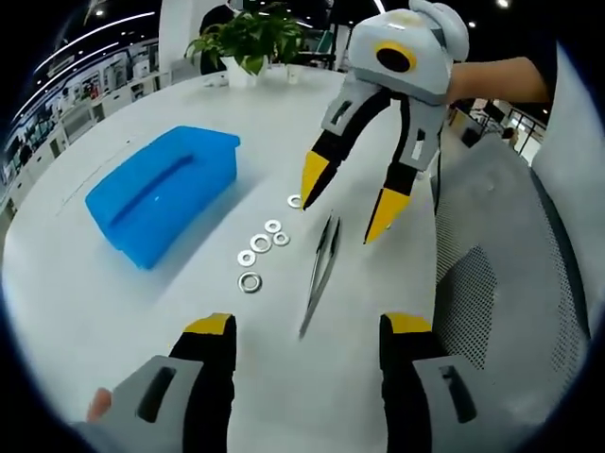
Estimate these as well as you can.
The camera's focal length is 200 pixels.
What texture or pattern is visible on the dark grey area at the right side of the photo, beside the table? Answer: It has a mesh-like pattern of small dots.
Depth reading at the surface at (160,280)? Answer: Looks like 13.5 cm.
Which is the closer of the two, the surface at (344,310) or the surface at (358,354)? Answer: That would be the surface at (358,354).
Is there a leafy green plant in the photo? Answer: Yes, there is a leafy green plant on the table.
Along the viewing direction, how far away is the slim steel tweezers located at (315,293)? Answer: That's 15.2 cm.
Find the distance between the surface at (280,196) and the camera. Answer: Its depth is about 21.6 cm.
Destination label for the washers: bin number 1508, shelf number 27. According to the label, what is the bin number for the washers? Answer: The bin number for the washers is 1508.
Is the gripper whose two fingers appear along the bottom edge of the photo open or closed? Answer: It is open.
